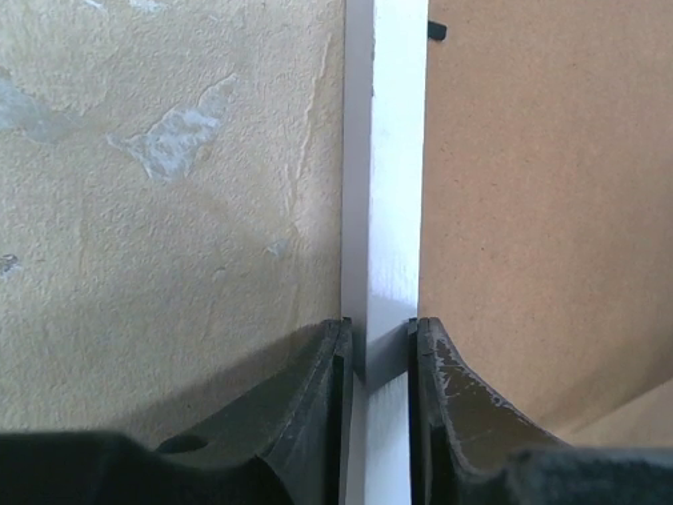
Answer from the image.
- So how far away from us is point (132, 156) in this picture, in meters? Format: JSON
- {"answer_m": 0.126}
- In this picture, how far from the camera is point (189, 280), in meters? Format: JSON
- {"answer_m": 0.136}
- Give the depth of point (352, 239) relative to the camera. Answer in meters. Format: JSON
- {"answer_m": 0.148}
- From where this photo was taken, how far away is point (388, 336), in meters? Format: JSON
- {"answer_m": 0.152}
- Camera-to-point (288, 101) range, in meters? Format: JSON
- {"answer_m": 0.139}
